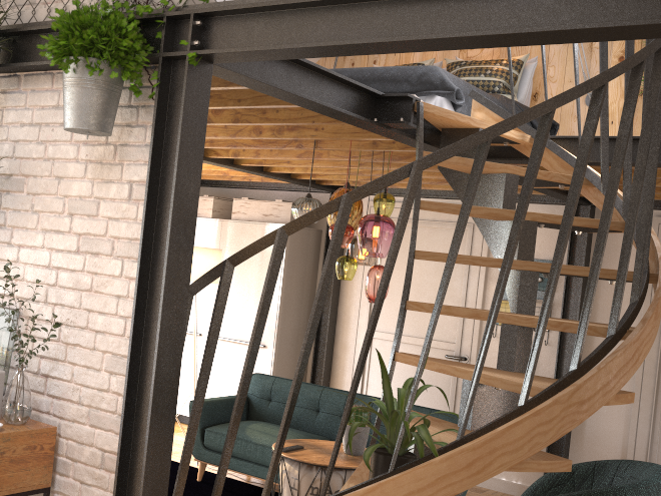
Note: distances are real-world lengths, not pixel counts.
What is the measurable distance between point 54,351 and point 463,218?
1643 millimetres

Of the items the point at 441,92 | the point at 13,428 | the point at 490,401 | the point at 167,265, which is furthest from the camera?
the point at 441,92

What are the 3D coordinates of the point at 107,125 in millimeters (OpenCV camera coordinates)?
(-788, -433, 3093)

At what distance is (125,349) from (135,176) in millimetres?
633

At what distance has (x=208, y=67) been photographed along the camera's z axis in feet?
10.1

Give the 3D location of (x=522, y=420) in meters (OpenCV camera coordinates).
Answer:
(0.63, 0.57, 2.98)

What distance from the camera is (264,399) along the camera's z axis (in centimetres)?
682

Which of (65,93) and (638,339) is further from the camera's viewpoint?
(638,339)

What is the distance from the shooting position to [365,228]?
5.16 m

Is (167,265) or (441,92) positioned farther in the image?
(441,92)

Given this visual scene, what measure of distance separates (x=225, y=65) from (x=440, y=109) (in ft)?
4.52

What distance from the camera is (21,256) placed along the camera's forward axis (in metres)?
3.54

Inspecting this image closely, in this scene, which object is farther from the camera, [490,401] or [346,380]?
[346,380]

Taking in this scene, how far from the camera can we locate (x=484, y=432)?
3.01 m

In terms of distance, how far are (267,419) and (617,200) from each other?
345cm

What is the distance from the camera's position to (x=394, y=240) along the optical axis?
297 cm

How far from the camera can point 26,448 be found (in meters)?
3.19

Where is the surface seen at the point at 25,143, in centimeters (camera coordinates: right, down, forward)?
(-125, -43, 357)

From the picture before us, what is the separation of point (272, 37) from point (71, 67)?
2.40 feet

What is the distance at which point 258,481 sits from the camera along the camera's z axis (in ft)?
21.9

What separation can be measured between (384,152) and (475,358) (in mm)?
2815

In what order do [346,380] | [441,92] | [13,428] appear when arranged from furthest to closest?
[346,380]
[441,92]
[13,428]

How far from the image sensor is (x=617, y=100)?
7.02 m
